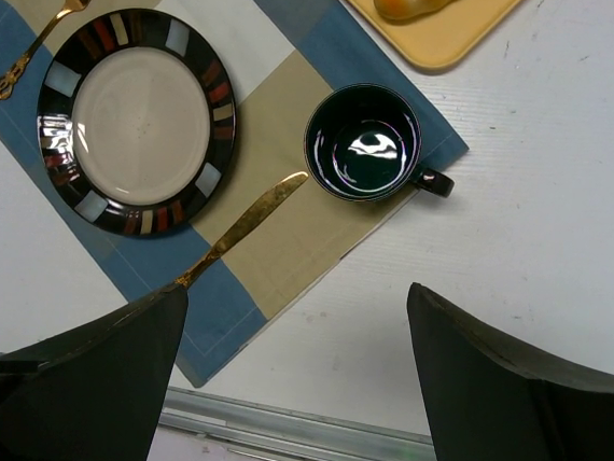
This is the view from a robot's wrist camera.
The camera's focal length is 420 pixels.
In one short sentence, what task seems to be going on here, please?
The robot or gripper seems to be setting or clearing a table.
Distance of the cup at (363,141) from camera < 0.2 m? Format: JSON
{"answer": false}
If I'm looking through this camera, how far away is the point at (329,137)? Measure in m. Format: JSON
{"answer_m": 0.378}
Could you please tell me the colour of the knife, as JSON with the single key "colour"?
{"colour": "gold"}
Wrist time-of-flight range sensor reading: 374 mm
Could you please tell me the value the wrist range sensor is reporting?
374 mm
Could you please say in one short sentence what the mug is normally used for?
It is normally used for drinking beverages such as coffee or tea.
